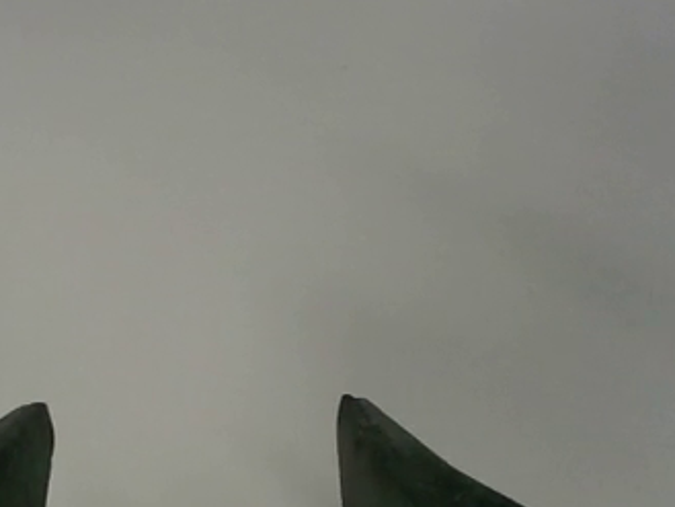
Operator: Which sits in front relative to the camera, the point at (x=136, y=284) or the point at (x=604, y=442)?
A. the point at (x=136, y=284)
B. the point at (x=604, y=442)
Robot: B
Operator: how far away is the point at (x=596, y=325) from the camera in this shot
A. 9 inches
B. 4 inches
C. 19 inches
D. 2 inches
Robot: A
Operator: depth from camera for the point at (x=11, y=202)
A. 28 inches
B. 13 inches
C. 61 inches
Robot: B
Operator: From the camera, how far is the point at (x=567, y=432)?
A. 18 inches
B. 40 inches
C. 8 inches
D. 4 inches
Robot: C
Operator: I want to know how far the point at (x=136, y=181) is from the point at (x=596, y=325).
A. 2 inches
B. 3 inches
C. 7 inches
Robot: C
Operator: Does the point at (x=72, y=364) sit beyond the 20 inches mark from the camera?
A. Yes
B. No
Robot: B
